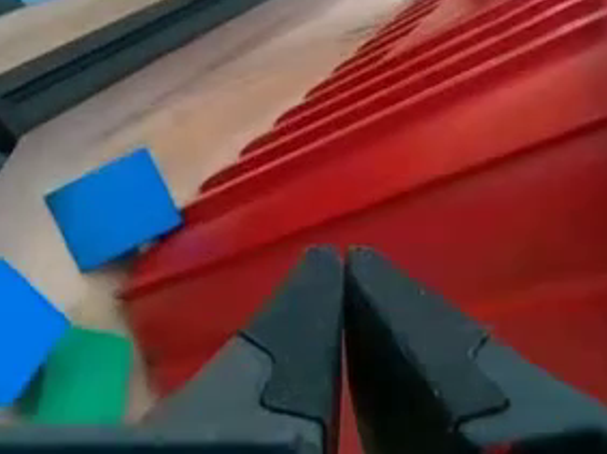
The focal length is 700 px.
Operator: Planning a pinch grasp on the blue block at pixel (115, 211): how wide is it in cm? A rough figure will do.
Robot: 4
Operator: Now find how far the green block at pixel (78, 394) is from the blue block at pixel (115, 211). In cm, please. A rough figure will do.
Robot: 6
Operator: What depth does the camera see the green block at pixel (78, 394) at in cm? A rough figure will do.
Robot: 22
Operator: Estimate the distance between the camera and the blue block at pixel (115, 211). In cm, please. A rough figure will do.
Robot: 25
